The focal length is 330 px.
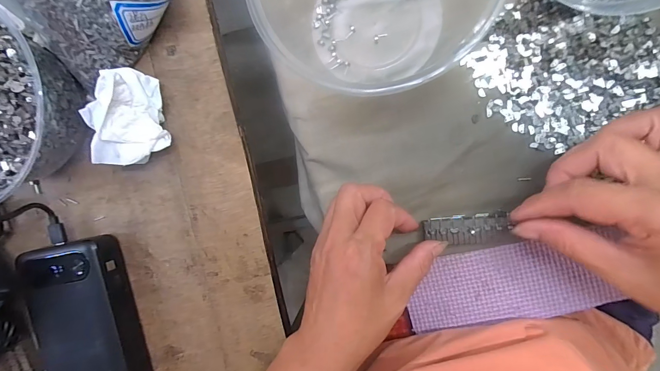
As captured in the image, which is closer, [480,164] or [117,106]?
[117,106]

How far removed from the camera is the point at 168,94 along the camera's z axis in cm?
25.0

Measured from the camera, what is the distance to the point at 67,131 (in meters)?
0.233

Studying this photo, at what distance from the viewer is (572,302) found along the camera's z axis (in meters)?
0.252

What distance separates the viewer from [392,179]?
256mm

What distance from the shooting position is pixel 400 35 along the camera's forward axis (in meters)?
0.252

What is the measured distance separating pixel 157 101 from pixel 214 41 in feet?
0.197

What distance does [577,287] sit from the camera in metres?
0.250

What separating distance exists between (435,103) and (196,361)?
0.279m

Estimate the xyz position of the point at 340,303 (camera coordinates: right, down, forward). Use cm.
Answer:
(0.7, 7.4, 20.8)

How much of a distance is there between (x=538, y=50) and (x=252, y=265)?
0.851 feet

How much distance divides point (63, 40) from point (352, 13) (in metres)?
0.205

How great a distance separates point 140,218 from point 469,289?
0.875 ft

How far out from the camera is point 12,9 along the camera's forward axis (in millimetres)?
209

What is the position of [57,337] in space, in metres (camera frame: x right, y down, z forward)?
(-0.214, 0.119, 0.260)

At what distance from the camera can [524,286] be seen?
0.840 ft

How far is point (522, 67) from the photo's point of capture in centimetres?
23.7

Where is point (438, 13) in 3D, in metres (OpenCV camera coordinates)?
(0.080, -0.128, 0.246)

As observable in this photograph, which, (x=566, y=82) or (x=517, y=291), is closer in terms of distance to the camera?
(x=566, y=82)

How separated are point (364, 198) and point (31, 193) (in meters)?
0.270
